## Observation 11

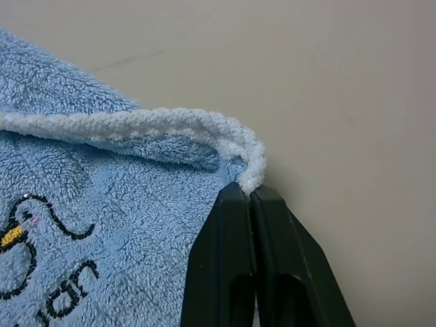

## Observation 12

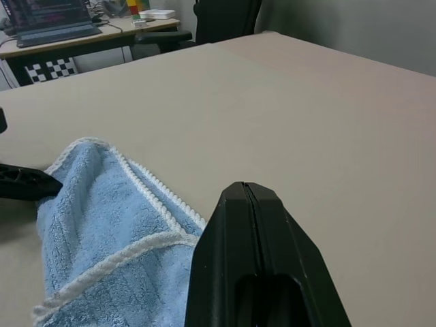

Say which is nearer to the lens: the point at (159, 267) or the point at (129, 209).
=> The point at (159, 267) sits closer.
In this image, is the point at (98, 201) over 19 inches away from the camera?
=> No.
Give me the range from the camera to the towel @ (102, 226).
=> Maybe 8.5 inches.
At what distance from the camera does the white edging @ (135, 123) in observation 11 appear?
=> Roughly 3.7 inches from the viewpoint.
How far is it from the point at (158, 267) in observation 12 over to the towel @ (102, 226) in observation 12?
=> Straight line: 2.8 inches.
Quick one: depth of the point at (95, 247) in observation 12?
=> Depth: 7.8 inches.
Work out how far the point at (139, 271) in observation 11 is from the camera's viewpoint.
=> The camera is 3.5 inches from the point at (139, 271) in observation 11.
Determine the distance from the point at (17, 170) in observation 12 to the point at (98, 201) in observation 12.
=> 3.1 inches or so.
